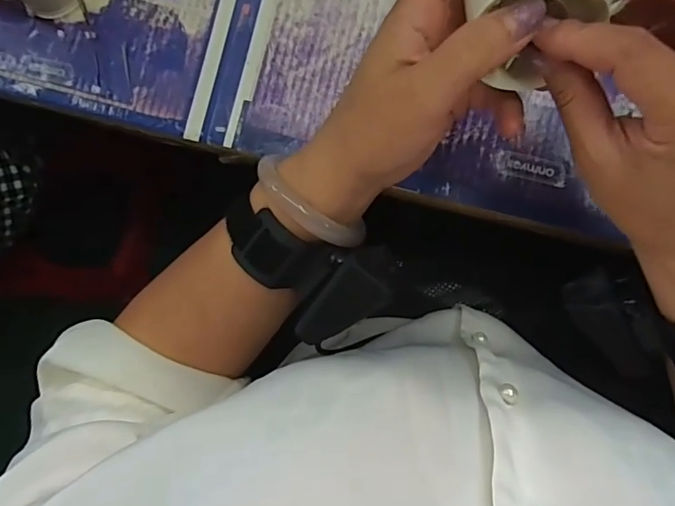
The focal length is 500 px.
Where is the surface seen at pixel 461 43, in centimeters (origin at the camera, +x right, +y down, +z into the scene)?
(5.0, -8.4, 19.2)

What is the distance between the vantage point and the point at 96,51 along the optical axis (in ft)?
1.256

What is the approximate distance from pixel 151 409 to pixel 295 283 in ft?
0.348

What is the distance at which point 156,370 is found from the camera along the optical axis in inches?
12.32

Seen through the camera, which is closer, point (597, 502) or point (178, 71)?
point (597, 502)

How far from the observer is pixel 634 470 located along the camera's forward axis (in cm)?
20.5

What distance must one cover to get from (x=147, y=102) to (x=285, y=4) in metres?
0.128

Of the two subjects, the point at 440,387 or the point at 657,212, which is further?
the point at 440,387

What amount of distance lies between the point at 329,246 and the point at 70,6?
0.294m

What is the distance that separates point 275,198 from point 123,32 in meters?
0.229

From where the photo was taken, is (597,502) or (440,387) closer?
(597,502)

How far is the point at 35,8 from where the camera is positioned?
1.247 ft

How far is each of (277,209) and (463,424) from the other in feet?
0.445

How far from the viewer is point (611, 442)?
8.43 inches

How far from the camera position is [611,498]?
19.7 centimetres

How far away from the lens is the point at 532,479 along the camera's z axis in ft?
0.663

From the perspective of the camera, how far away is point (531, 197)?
1.116 ft

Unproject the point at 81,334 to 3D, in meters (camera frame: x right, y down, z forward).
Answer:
(-0.150, 0.046, 0.303)

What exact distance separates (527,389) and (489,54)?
0.158 m

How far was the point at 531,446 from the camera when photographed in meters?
0.213

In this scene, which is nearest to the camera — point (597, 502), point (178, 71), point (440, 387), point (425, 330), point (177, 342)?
point (597, 502)

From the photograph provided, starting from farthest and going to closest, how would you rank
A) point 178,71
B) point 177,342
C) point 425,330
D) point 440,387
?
point 178,71 → point 425,330 → point 177,342 → point 440,387

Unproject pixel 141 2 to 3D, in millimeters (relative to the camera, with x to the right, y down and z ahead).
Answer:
(-151, -195, 379)
